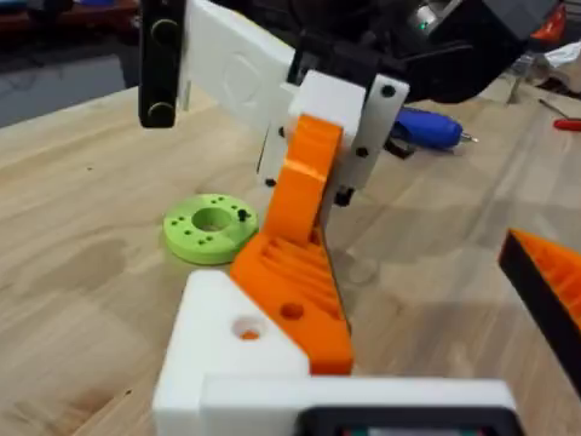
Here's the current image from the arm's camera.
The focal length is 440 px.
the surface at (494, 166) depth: 59 cm
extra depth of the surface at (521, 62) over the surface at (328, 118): 55 cm
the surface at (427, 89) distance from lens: 29 cm
